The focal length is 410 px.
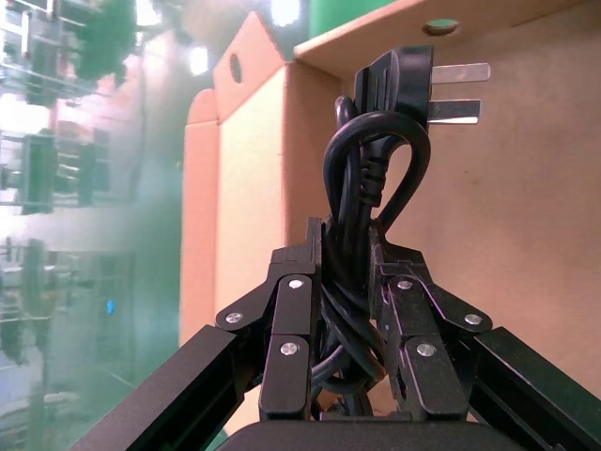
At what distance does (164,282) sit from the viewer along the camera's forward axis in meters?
1.60

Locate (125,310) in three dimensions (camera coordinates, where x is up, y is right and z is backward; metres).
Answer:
(-0.376, -0.771, -1.836)

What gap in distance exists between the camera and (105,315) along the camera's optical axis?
1.98 meters

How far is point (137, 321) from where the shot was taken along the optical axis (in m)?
1.75

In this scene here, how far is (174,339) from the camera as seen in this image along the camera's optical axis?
152.6 centimetres

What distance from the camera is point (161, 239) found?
1.63 metres

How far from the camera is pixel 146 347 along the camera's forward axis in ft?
5.54

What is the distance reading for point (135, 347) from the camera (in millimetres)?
1747

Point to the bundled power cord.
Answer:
(374, 160)

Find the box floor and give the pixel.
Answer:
[533, 264]

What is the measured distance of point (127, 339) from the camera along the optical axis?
180.6cm
